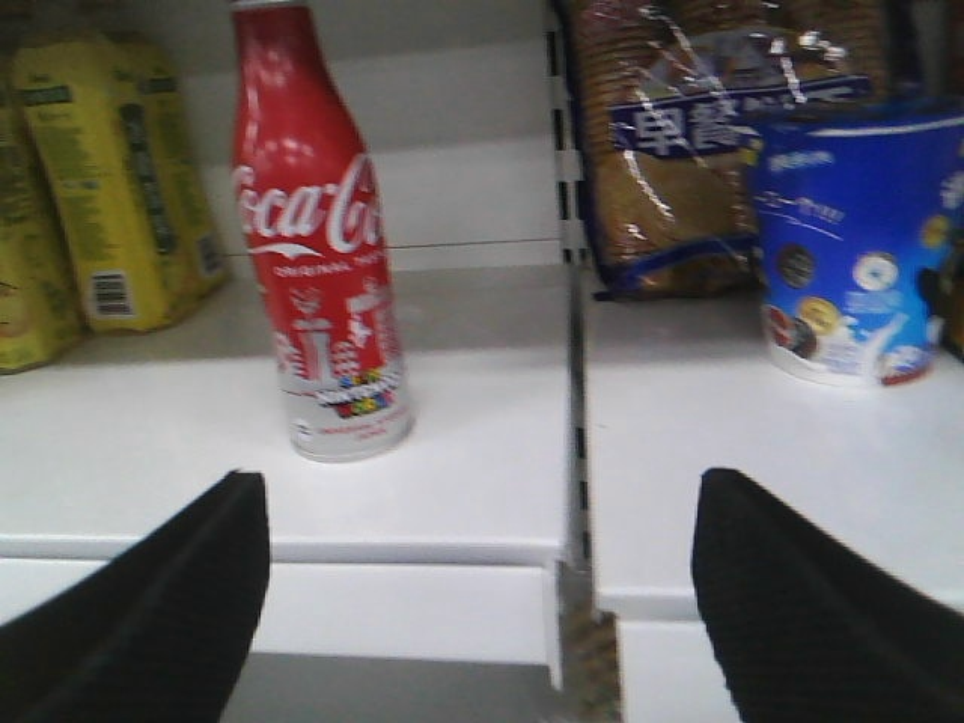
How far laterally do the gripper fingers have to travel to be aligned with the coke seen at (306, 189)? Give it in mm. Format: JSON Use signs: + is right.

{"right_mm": -59}

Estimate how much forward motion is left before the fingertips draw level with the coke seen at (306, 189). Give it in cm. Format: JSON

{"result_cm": 16.0}

